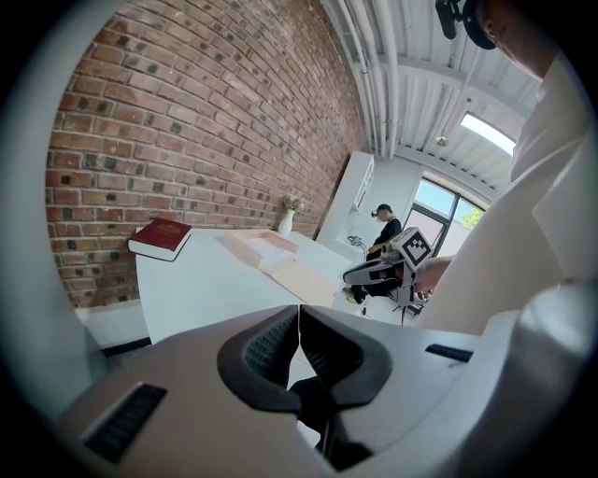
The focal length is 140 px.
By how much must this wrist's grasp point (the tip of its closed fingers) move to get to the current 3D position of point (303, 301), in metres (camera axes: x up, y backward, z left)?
(-0.165, -0.356, -0.001)

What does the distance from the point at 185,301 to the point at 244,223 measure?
2.227 ft

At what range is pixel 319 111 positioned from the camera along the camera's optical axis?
3.074ft

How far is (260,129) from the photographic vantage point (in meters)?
0.657

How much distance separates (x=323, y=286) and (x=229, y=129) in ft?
2.829

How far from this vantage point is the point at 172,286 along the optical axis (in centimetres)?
28.6

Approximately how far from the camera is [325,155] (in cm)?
133.3

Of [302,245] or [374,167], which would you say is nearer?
[302,245]

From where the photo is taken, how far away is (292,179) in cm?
110.2

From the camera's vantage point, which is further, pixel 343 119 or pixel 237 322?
pixel 343 119

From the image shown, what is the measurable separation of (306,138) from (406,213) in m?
2.839

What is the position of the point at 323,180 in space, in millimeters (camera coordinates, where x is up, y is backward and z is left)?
(667, -1552, -268)

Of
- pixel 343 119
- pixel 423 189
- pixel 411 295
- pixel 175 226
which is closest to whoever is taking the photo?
pixel 411 295

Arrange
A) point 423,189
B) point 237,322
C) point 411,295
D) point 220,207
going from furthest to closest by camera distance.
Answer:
point 423,189, point 220,207, point 411,295, point 237,322

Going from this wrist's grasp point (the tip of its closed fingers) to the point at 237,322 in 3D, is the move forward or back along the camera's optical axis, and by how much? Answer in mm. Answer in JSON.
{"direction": "back", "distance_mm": 35}

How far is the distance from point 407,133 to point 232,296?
12.057ft

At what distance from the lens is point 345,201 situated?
181.5 centimetres

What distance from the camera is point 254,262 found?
1.796ft

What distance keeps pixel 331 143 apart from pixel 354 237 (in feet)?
4.600

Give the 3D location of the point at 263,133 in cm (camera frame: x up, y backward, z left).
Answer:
(59.8, -68.7, 21.4)

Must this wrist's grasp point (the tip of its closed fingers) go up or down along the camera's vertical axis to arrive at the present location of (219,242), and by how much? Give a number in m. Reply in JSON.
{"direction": "up", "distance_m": 0.035}

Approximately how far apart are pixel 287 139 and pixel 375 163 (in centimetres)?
285.4

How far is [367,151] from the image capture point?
2.608m

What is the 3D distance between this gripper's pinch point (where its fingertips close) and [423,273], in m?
0.294

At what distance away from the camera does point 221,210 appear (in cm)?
71.7

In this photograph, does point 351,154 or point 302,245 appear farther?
point 351,154

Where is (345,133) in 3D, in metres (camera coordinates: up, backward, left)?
(1.295, -1.474, -0.553)
